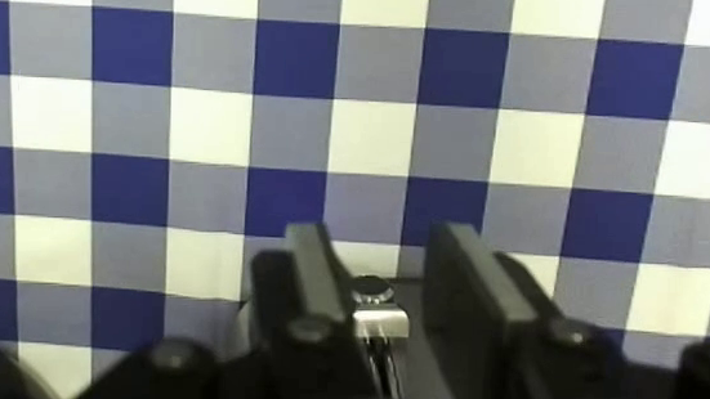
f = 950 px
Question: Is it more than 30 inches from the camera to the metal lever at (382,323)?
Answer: no

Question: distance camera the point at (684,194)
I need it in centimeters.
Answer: 53.8 centimeters

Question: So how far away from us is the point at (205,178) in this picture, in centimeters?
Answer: 52.0 centimeters

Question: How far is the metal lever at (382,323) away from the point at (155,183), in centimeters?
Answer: 14.9 centimeters

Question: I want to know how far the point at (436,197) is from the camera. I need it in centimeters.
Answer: 53.2 centimeters

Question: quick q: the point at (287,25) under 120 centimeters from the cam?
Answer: yes

